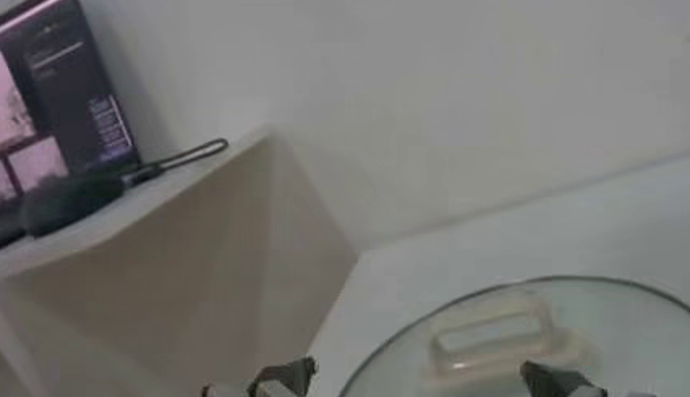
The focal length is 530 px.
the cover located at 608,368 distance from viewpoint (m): 0.334
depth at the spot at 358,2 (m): 0.646
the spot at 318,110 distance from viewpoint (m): 0.705
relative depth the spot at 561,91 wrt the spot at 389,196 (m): -0.108
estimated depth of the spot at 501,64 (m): 0.618
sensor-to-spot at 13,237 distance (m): 0.565
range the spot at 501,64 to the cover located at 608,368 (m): 0.392
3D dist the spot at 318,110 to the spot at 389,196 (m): 0.145
